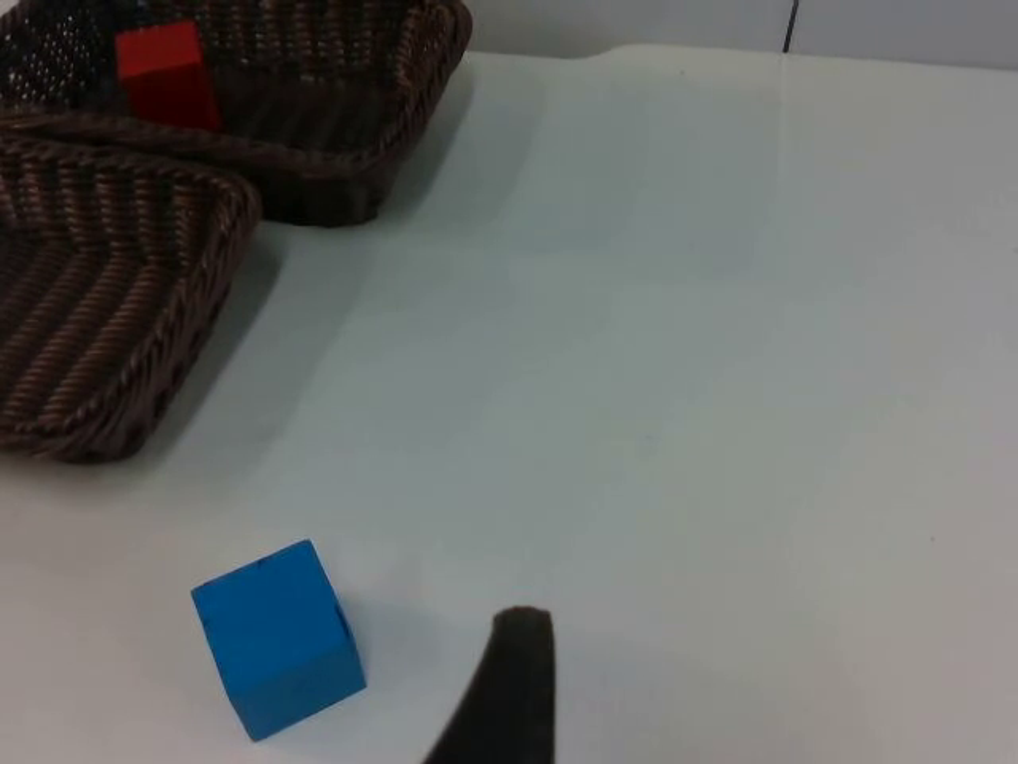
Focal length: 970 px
Report the depth value at the blue cube. Tell me briefly.
The distance from the camera to the blue cube is 37.0 cm.
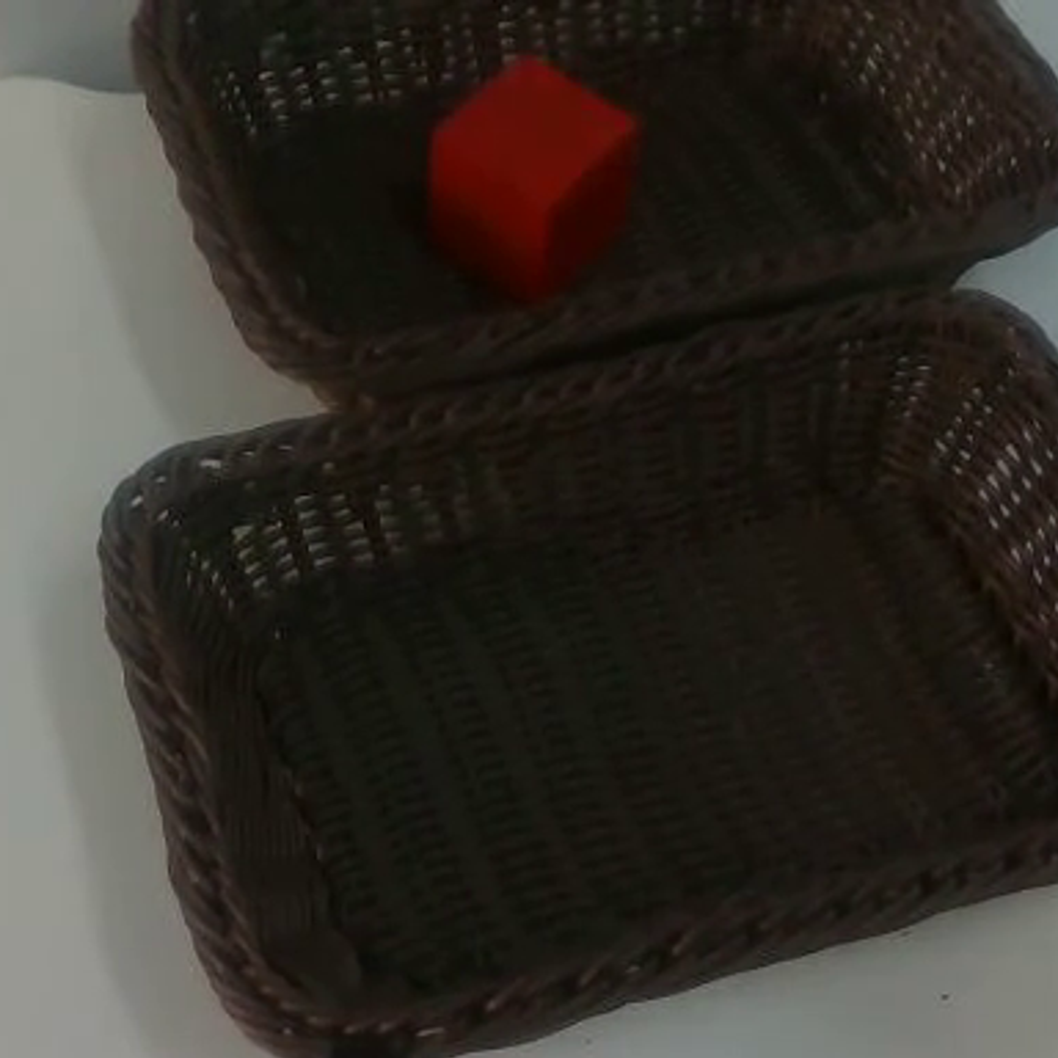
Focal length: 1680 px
Report the depth value at the red cube. Tell me briefly.
The distance from the camera to the red cube is 54.0 cm.
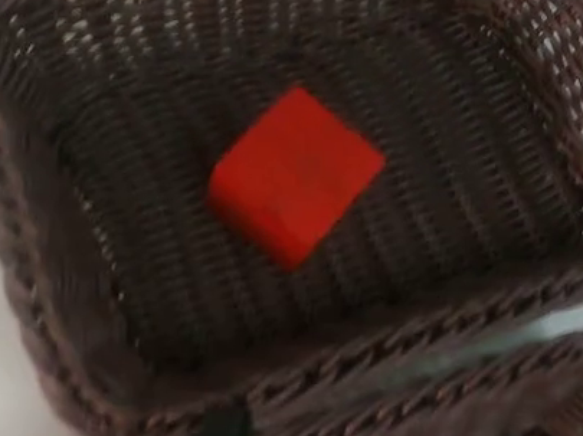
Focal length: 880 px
Report the depth value at the red cube. Tell me briefly.
The distance from the camera to the red cube is 33.9 cm.
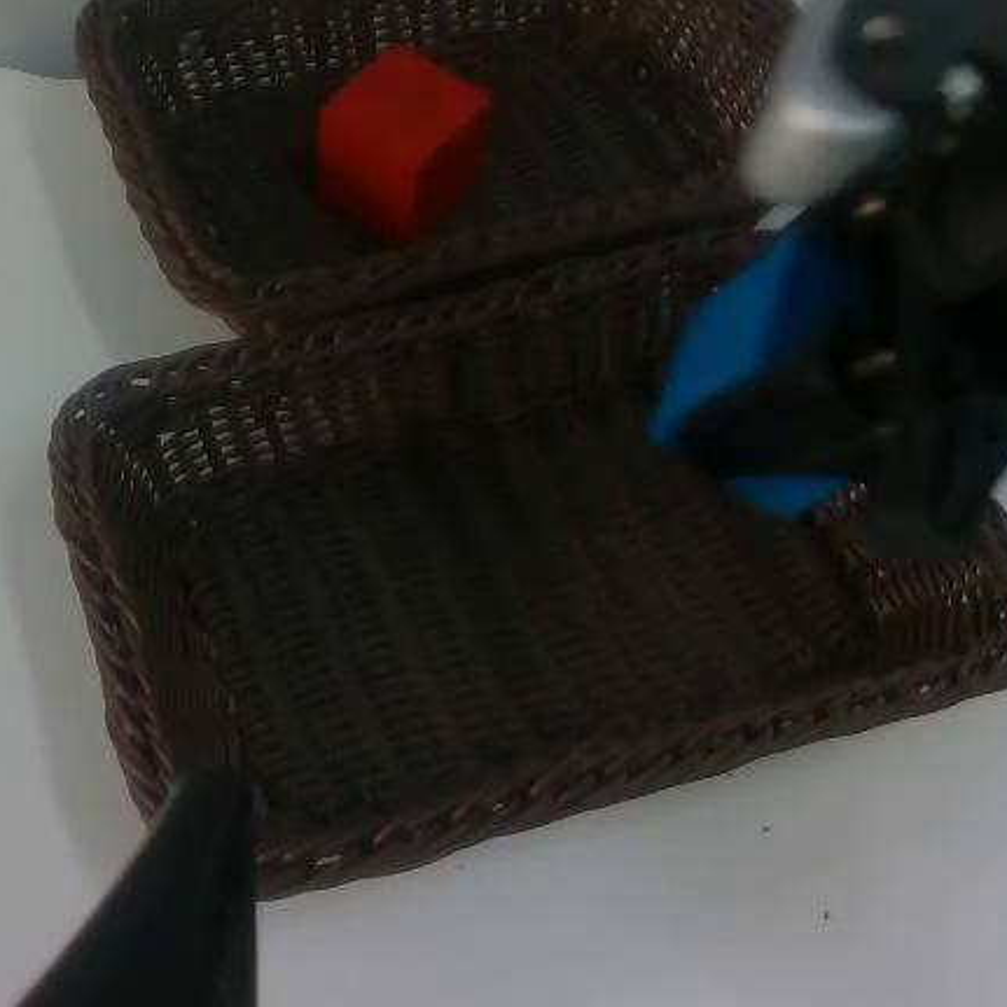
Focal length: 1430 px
Report the depth value at the red cube. Tell me briefly.
The distance from the camera to the red cube is 55.6 cm.
